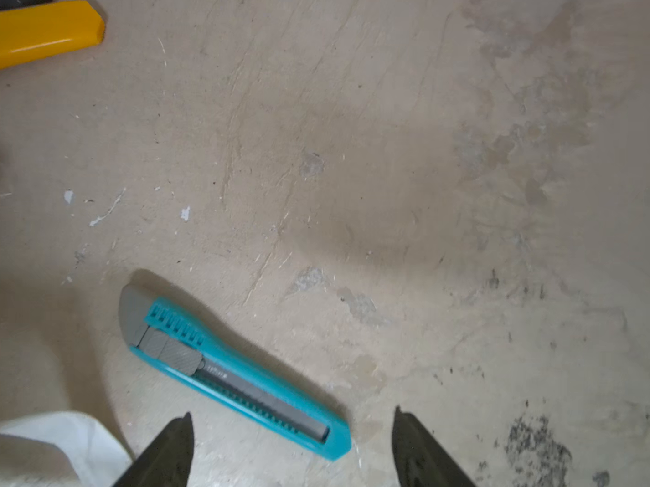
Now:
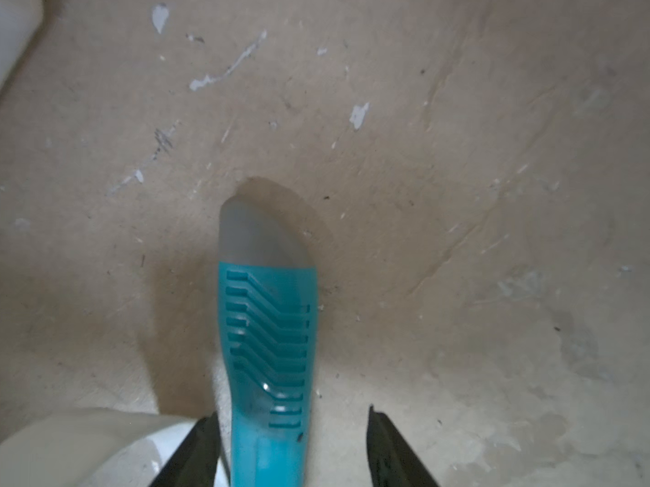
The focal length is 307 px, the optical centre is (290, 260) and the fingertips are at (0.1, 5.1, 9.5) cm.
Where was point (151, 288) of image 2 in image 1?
[85, 343]
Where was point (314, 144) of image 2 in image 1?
[165, 235]
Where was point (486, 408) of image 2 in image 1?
[317, 363]
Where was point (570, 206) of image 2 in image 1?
[321, 227]
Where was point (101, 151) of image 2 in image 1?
[46, 271]
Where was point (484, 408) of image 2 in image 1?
[315, 363]
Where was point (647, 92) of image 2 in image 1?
[340, 158]
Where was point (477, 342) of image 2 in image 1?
[295, 322]
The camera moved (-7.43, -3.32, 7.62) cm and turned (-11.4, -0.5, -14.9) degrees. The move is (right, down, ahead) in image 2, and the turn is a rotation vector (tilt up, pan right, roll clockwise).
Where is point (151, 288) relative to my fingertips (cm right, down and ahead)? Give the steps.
Match in image 1: (85, 343)
Lens distortion: small
Without the rotation = (85, 343) rotated by (11.4, 0.5, 14.9) degrees = (86, 227)
Disparity in x = 86 - 151 = -65 px
Pixels from centre = 86 - 290 = -204 px
Depth = (focal length · move right - pixels from centre · move ahead) / disparity = (307 · (-7.43) - (-204) · 7.62) / (-65) = (-2281.01 - (-1554.48)) / (-65) = -726.53 / (-65) = 11.2 cm
Right of the camera = (x - centre x) · depth / focal length = (151 - 290) · 11.2 / 307 = -5.1 cm
Down from the camera = (y - centre y) · depth / focal length = (288 - 260) · 11.2 / 307 = 1.0 cm
Offset = (right, down, depth) - fingertips = (-5.1, 1.0, 11.2) - (0.1, 5.1, 9.5) = (-5.2, -4.1, 1.7) cm
Would closing now pinch that exact spot? no
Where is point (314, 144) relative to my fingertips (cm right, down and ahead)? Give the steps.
Match in image 1: (165, 235)
Lens distortion: small
Without the rotation = (165, 235) rotated by (11.4, 0.5, 14.9) degrees = (181, 140)
Disparity in x = 181 - 314 = -133 px
Pixels from centre = 181 - 290 = -109 px
Depth = (focal length · move right - pixels from centre · move ahead) / disparity = (307 · (-7.43) - (-109) · 7.62) / (-133) = (-2281.01 - (-830.58)) / (-133) = -1450.43 / (-133) = 10.9 cm
Right of the camera ≈ 0.9 cm
Down from the camera ≈ -3.8 cm
Offset = (right, down, depth) - fingertips = (0.9, -3.8, 10.9) - (0.1, 5.1, 9.5) = (0.8, -8.9, 1.4) cm
Would closing now pinch that exact spot? no
